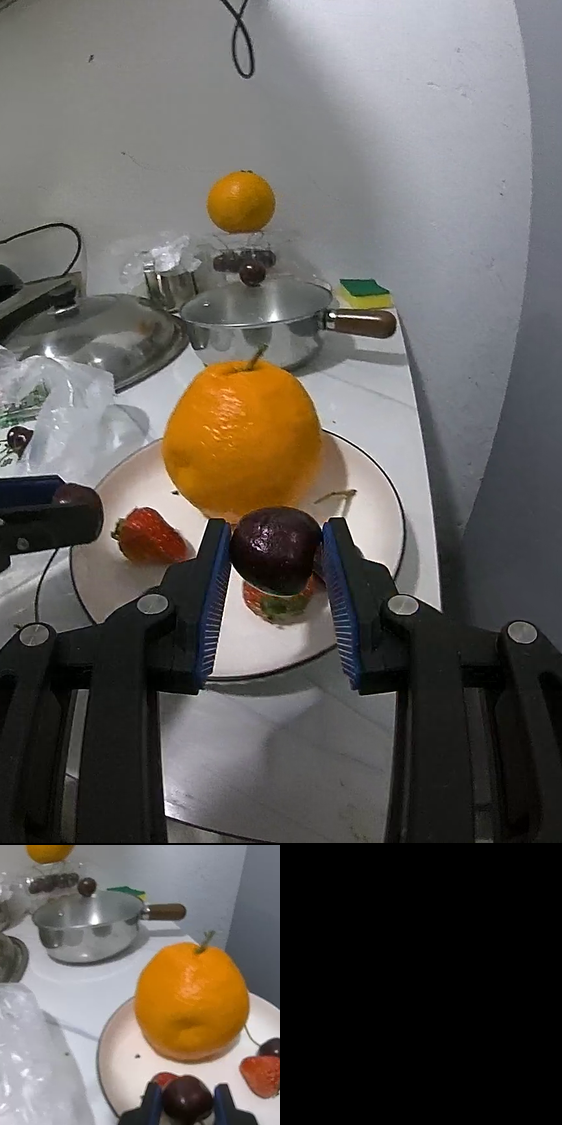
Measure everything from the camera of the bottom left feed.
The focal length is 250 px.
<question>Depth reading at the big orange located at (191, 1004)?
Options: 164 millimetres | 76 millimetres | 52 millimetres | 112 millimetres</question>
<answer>164 millimetres</answer>
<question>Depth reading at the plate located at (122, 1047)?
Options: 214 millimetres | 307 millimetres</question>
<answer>214 millimetres</answer>
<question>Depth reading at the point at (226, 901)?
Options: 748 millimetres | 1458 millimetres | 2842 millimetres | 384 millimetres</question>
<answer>748 millimetres</answer>
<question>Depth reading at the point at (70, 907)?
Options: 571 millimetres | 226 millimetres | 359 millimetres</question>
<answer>359 millimetres</answer>
